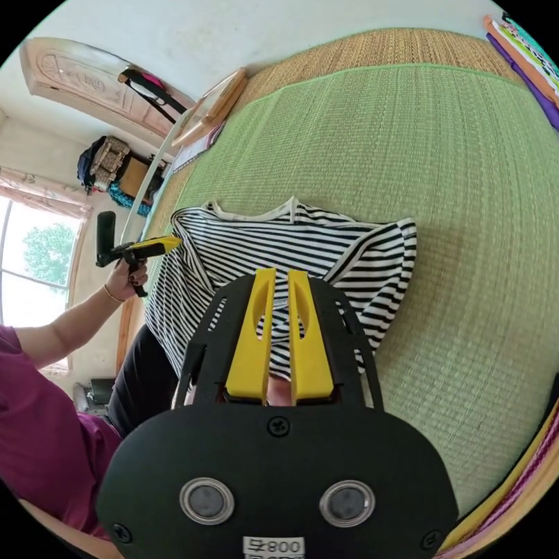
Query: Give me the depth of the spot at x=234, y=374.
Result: 2.5 in
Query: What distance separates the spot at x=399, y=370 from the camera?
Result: 6.6 in
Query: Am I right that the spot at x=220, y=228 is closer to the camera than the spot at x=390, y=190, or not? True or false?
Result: false
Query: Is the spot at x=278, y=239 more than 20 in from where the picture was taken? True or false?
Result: false
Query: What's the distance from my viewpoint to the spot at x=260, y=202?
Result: 13.9 in
